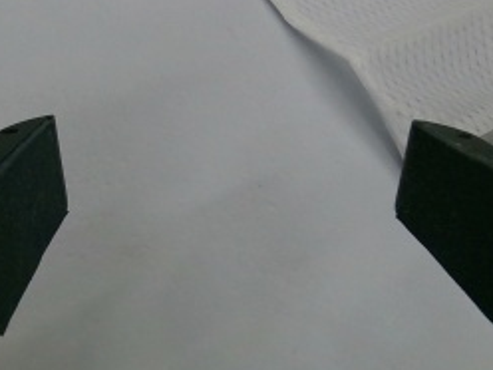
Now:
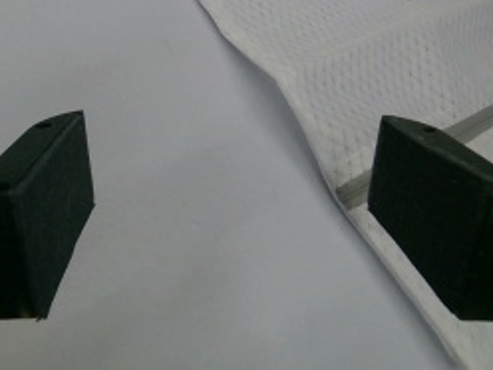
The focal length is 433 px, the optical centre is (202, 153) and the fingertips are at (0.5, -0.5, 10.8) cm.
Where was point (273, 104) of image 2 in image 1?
[345, 86]
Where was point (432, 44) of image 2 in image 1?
out of view
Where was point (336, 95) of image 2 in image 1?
[411, 77]
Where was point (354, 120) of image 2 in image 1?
[434, 101]
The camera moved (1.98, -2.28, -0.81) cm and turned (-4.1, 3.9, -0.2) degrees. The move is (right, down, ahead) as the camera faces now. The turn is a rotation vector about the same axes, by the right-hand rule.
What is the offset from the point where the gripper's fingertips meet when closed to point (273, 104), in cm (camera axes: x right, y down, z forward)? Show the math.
Match in image 1: (345, 86)
Lens distortion: small
Without the rotation = (345, 86) rotated by (4.1, -3.9, 0.2) degrees = (315, 56)
Disparity in y = 56 - 104 = -48 px
Pixels from centre = 56 - 153 = -97 px
Depth = (focal length * move down - pixels from centre * move ahead) / disparity = (433 * (-2.28) - (-97) * (-0.81)) / (-48) = (-987.24 - 78.57) / (-48) = -1065.81 / (-48) = 22.2 cm
Right of the camera = (x - centre x) * depth / focal length = (273 - 202) * 22.2 / 433 = 3.6 cm
Down from the camera = (y - centre y) * depth / focal length = (104 - 153) * 22.2 / 433 = -2.5 cm
From the fingertips = (right, down, depth) - fingertips = (3.6, -2.5, 22.2) - (0.5, -0.5, 10.8) = (3.1, -2.0, 11.4) cm
Would closing now pinch that exact spot? no
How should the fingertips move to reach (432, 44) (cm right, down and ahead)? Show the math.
Match in image 1: out of view, so can't triangulate
Depth by eye ~ 27.5 cm
Right of the camera = (x - centre x) * depth / focal length = (432 - 202) * 27.5 / 433 = 14.6 cm
Down from the camera = (y - centre y) * depth / focal length = (44 - 153) * 27.5 / 433 = -6.9 cm
From the fingertips = (right, down, depth) - fingertips = (14.6, -6.9, 27.5) - (0.5, -0.5, 10.8) = (14.1, -6.4, 16.7) cm
Would closing now pinch that exact spot? no
